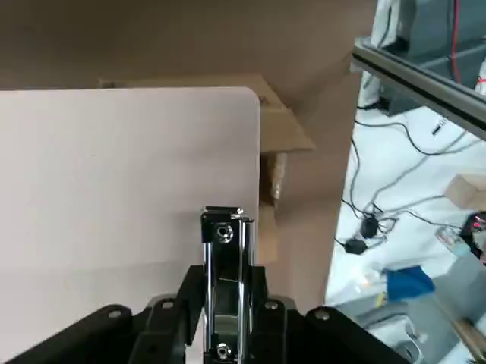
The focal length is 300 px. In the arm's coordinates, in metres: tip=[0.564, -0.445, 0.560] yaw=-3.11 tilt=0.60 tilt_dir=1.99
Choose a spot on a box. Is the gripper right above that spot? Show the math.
Box: at (282, 136)
Where the gripper would land: (228, 281)
Gap right in the image ≈ 0.134 m
Gap up in the image ≈ -0.082 m, after correcting for the viewing angle (in raw pixels, the point is above the landing spot)
Image right, in the arm's axes = (cos(yaw), sin(yaw)) = (cos(-3.11), sin(-3.11)) = (-1.000, -0.032)
Image up, in the arm's axes = (-sin(yaw), cos(yaw)) = (0.032, -1.000)
Move = gap right * image right + gap up * image up = 0.134 * (-1.000, -0.032) + (-0.082) * (0.032, -1.000) = (-0.137, 0.078) m
New position = tip + move = (0.564, -0.445) + (-0.137, 0.078) = (0.427, -0.367) m
Distance to move = sqrt((-0.137)^2 + 0.078^2) = 0.158 m
Lined up (within 0.02 m)? 0.158 >= 0.02, so no
